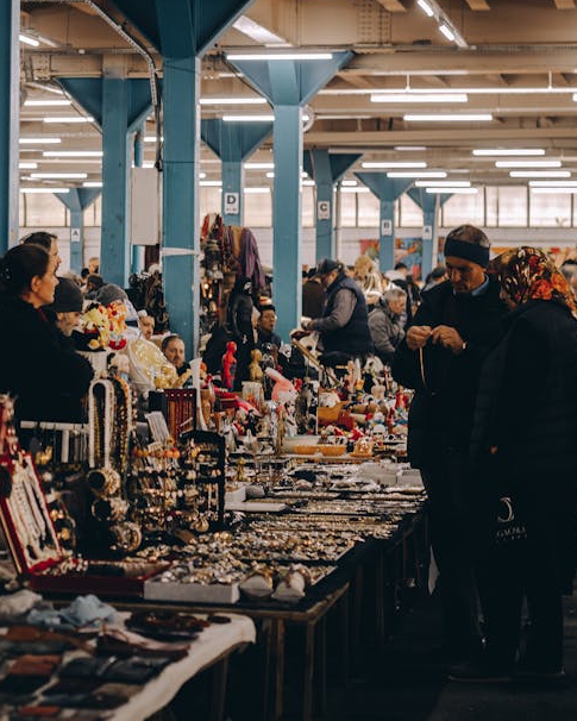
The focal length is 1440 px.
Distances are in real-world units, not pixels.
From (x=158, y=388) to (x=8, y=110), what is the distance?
1.28 meters

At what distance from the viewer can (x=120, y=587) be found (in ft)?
12.9

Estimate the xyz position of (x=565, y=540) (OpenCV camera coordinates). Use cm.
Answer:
(91, 59, 470)

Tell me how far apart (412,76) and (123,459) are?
12798mm

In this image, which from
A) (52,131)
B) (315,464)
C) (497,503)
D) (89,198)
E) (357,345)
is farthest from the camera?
(89,198)

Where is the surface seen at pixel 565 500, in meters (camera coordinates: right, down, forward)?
(0.90, 0.45, 4.66)

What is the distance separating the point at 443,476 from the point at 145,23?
5.94 m

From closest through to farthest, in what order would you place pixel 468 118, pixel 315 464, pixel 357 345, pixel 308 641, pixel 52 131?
pixel 308 641 → pixel 315 464 → pixel 357 345 → pixel 468 118 → pixel 52 131

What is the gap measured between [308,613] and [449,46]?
9.28 metres

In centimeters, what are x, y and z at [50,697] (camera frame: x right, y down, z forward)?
(-47, 67, 285)

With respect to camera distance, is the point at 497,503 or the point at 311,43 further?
the point at 311,43

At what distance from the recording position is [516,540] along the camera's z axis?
4.67 metres

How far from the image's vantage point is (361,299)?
10.8 m

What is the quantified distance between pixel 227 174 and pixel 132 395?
13.5 meters

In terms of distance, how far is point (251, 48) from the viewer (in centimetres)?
1241

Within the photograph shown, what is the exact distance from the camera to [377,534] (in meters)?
5.09

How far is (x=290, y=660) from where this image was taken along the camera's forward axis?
476cm

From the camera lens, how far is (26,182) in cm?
2945

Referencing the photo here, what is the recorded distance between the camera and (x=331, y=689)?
4.68m

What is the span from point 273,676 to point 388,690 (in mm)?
925

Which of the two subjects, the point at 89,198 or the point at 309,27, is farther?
the point at 89,198

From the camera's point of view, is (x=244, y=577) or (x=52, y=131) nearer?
(x=244, y=577)

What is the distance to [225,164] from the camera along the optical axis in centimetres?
1817
